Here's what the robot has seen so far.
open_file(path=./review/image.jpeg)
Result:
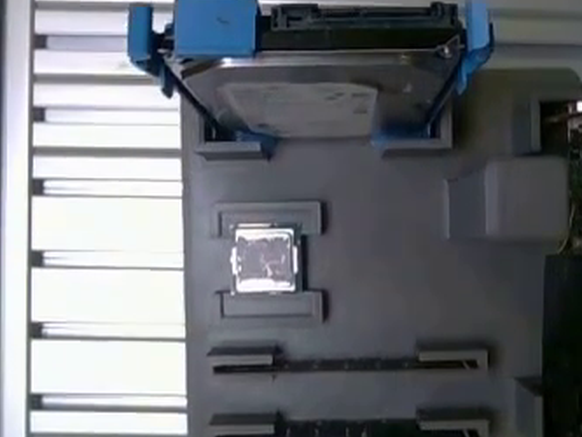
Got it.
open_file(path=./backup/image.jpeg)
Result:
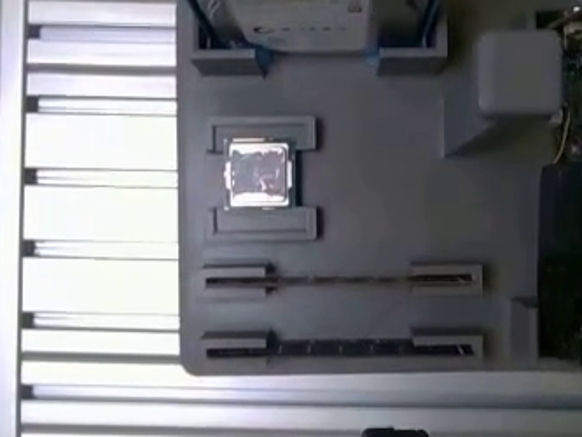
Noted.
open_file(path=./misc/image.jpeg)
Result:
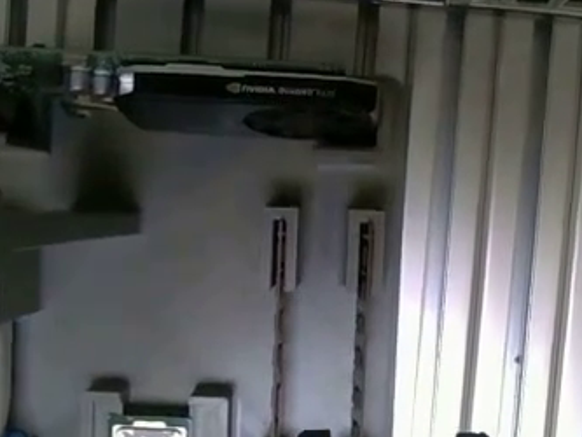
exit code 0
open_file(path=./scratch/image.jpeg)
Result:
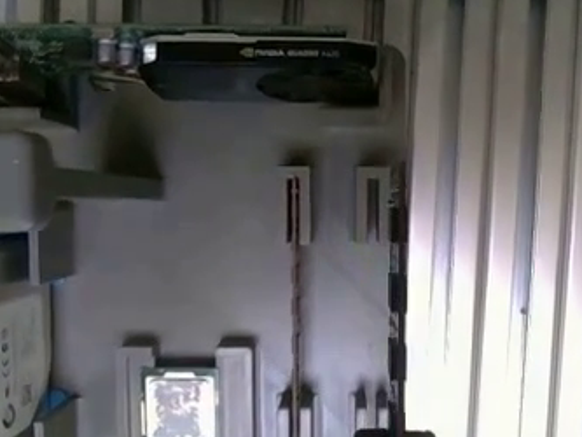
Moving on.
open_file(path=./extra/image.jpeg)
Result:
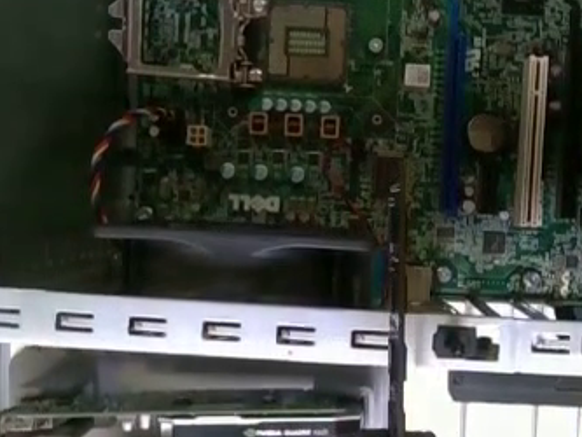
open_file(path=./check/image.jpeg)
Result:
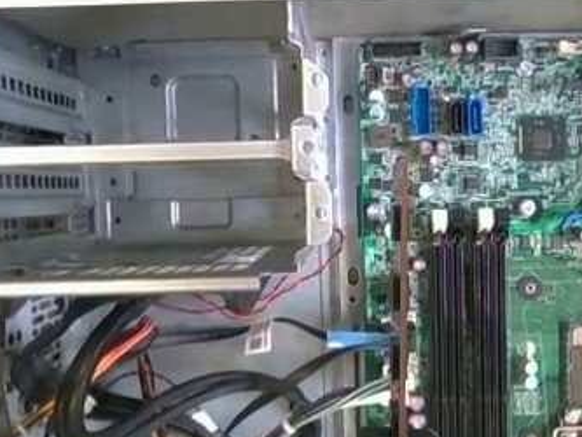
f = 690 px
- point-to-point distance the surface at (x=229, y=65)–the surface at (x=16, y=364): 16.7 centimetres
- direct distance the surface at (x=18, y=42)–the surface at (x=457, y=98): 18.7 centimetres
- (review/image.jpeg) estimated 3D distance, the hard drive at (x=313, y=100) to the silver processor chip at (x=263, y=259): 11.1 centimetres
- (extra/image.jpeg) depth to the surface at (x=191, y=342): 20.7 centimetres
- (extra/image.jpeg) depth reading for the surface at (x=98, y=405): 32.1 centimetres
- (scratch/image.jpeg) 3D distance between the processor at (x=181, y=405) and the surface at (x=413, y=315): 11.9 centimetres
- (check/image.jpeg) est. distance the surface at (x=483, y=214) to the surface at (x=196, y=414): 16.7 centimetres
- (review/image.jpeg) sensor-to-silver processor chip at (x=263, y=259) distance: 36.2 centimetres
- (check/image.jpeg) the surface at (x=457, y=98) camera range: 31.6 centimetres
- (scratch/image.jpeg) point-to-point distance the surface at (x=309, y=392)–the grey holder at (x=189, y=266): 8.4 centimetres
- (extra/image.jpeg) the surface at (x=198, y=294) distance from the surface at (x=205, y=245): 1.7 centimetres
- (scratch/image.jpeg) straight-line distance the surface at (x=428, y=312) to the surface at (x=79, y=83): 19.9 centimetres
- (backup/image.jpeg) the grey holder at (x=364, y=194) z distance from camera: 36.9 centimetres
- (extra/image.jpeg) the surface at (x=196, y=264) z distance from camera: 22.4 centimetres
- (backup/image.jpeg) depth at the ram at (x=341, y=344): 36.9 centimetres
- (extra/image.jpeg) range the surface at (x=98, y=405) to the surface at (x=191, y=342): 13.8 centimetres
